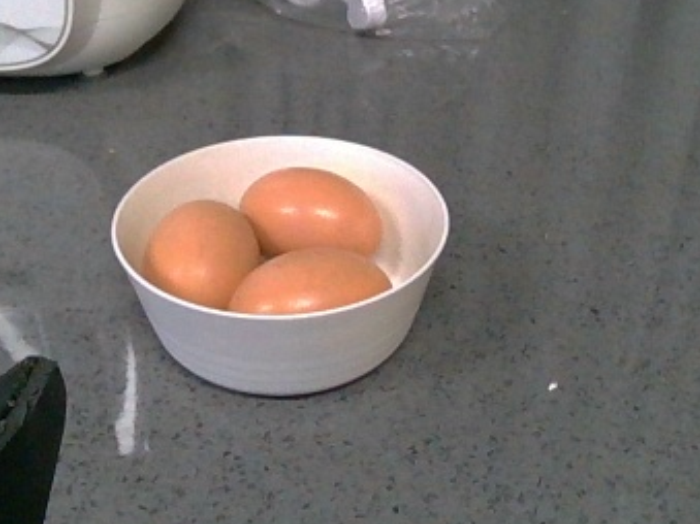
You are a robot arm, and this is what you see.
Let me know the depth of the spot at pixel (682, 300). Use cm. Digits only.
Answer:
33.2
What's the distance between the spot at pixel (195, 300) and the spot at pixel (180, 269) (cm)? Digits only.
Answer:
1.2
Out of the spot at pixel (457, 341) and the spot at pixel (209, 19), which is closer in?
Answer:
spot at pixel (457, 341)
quick check: the spot at pixel (593, 161) or the spot at pixel (195, 300) closer to cam?
Answer:
spot at pixel (195, 300)
The spot at pixel (661, 522) to the spot at pixel (457, 341), how far (cm)? Digits only.
Answer:
9.3
camera to the spot at pixel (661, 522) distance pls
Use cm. Digits only.
Answer:
24.7
